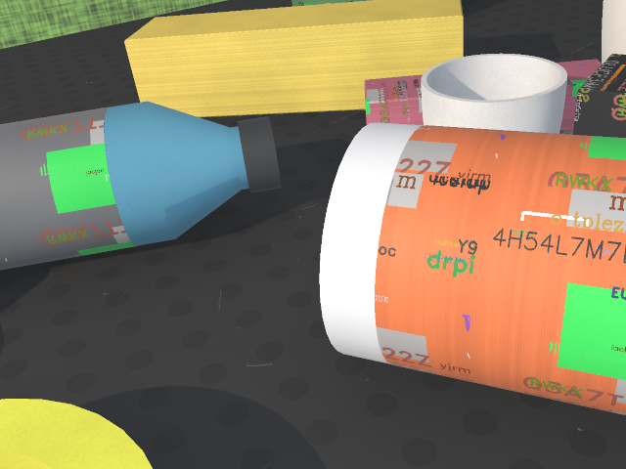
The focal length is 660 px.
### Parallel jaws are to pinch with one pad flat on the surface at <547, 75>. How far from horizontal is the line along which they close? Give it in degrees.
0

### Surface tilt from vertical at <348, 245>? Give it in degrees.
30

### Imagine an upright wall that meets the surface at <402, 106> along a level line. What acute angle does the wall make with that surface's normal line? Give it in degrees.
90

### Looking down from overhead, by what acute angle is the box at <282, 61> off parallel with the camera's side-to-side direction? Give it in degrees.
9

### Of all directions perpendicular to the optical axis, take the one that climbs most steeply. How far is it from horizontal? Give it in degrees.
58

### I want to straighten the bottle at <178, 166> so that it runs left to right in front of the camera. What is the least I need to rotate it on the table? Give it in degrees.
9

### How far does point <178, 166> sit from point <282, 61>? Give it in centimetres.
14.5

